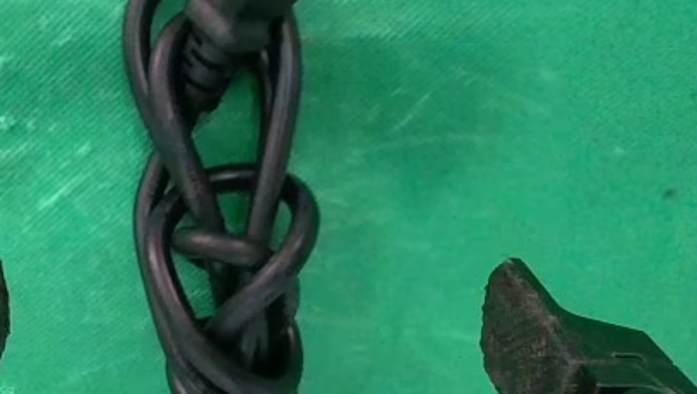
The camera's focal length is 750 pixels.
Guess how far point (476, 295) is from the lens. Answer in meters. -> 0.204 m.
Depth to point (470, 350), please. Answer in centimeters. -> 20.7 cm.
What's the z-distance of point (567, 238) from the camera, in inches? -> 8.2 in.
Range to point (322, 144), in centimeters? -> 18.6 cm.
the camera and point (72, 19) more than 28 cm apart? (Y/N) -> N.
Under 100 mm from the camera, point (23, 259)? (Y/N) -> N.
